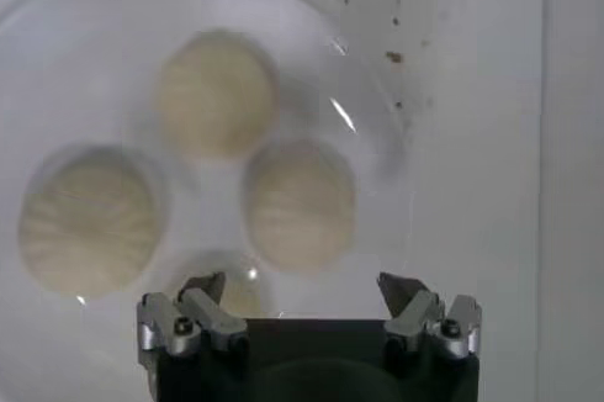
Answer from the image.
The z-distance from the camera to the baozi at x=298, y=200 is 29.7 cm.
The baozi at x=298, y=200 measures 8.5 cm across.
